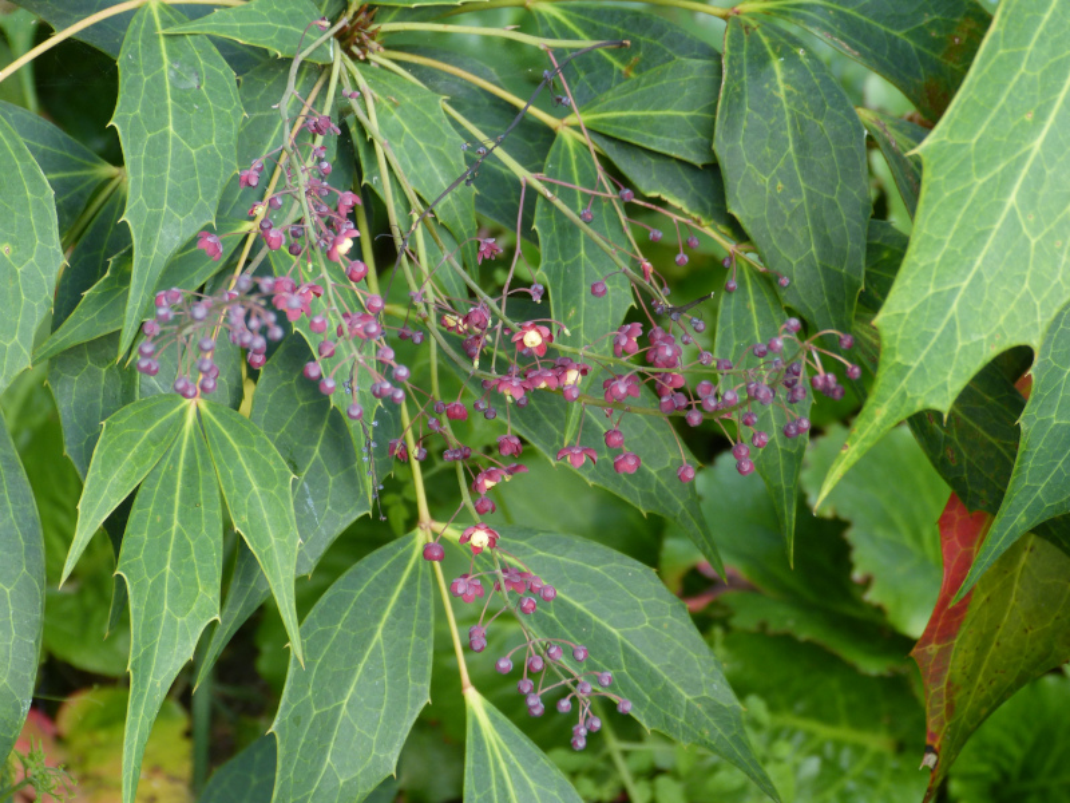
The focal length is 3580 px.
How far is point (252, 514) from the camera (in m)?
0.973
